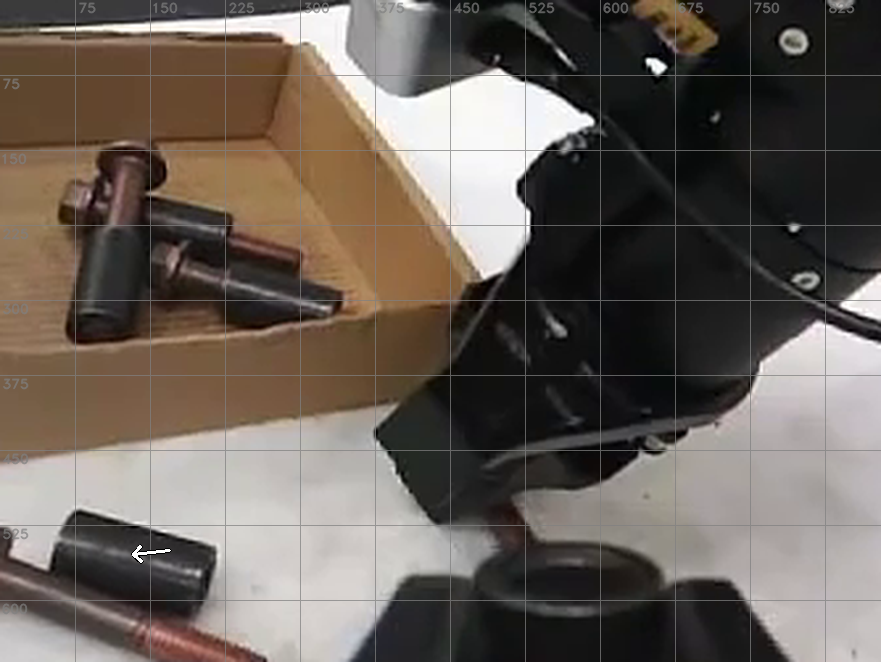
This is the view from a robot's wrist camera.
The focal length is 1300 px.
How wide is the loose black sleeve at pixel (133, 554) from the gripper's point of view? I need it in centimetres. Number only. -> 1.7
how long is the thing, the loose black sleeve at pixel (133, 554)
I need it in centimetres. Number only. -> 3.6
